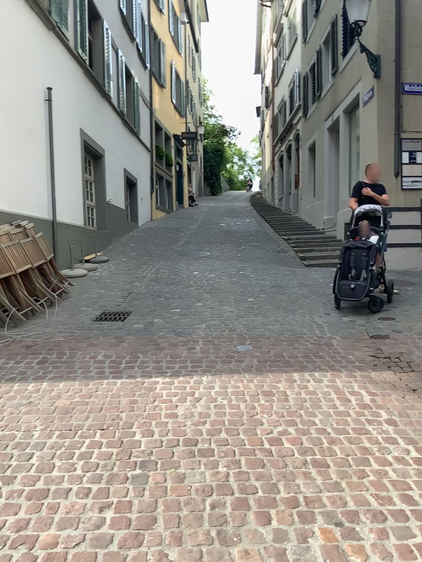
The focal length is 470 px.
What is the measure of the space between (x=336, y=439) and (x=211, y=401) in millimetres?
874

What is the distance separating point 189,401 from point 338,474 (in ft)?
3.77

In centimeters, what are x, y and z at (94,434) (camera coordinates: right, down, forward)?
(-68, 95, 277)

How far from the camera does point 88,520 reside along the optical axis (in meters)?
2.05

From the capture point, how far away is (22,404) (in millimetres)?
3168

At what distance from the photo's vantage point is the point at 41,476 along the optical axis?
93.2 inches

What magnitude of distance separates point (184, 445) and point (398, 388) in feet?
5.64

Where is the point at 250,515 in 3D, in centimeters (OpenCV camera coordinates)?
(18, 108, 209)

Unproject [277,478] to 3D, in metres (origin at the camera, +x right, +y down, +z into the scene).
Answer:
(0.34, 1.03, 2.36)

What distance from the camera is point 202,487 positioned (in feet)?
7.50

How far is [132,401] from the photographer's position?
3.20 m

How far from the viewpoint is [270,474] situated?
7.86 ft

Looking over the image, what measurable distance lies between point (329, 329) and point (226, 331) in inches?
42.8

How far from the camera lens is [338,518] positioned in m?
2.07

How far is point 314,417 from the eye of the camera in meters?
3.00

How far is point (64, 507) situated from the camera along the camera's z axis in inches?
84.3
